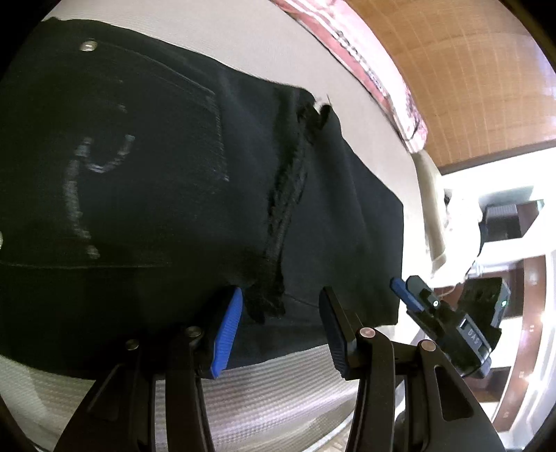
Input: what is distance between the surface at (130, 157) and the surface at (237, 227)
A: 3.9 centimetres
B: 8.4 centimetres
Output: B
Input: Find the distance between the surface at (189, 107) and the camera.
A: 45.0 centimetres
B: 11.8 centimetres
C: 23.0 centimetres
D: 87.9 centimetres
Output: B
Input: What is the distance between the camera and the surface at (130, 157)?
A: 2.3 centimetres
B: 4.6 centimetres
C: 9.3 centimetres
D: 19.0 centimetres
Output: C
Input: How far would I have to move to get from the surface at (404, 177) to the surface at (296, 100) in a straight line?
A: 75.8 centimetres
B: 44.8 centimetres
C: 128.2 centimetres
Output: B
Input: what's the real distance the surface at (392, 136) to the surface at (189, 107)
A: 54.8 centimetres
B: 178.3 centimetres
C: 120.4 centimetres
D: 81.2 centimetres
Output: A
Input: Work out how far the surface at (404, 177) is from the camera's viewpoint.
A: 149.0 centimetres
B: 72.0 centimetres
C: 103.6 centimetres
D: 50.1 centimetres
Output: D
